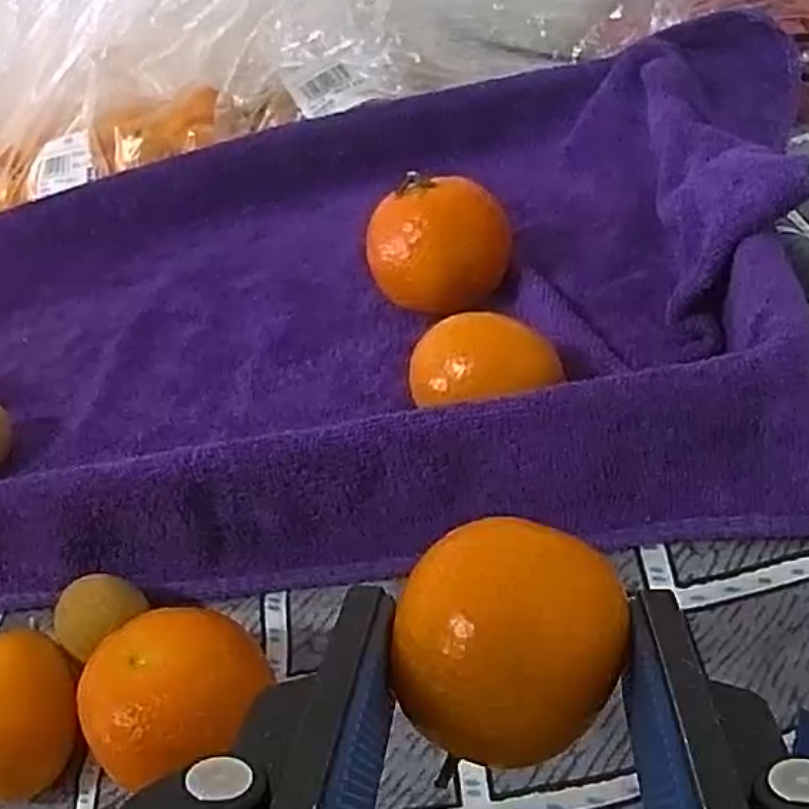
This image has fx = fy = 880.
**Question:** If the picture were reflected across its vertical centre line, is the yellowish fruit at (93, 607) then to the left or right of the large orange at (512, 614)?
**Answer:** right

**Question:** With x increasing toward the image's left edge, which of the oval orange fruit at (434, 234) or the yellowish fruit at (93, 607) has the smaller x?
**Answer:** the oval orange fruit

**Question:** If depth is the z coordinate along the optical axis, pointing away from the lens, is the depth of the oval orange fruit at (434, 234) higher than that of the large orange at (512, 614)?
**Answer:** yes

